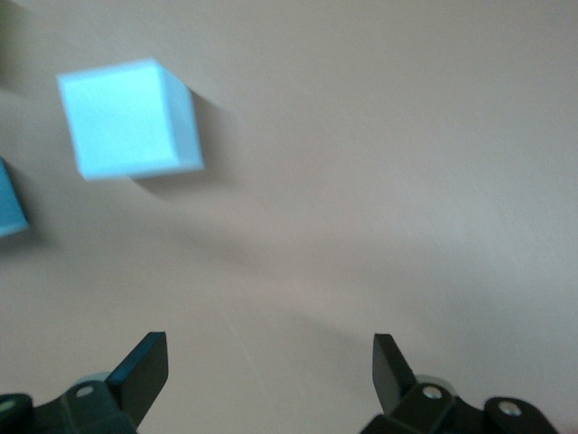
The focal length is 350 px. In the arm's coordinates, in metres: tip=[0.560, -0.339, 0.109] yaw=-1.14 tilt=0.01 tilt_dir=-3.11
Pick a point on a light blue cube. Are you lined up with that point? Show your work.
Light blue cube: pixel (126, 117)
Going straight down, the gripper lands at: (279, 285)
Gap right in the picture ≈ -0.086 m
Gap up in the picture ≈ 0.120 m
Picture right, in the arm's axes = (cos(yaw), sin(yaw)) = (cos(-1.14), sin(-1.14)) = (0.418, -0.909)
Picture up, in the arm's axes = (-sin(yaw), cos(yaw)) = (0.909, 0.418)
Move = gap right × picture right + gap up × picture up = -0.086 × (0.418, -0.909) + 0.120 × (0.909, 0.418) = (0.073, 0.128) m
Target = tip + move = (0.560, -0.339) + (0.073, 0.128) = (0.633, -0.211) m
Distance to move = √(0.073² + 0.128²) = 0.147 m
Lined up (within 0.02 m)? 0.147 ≥ 0.02, so no
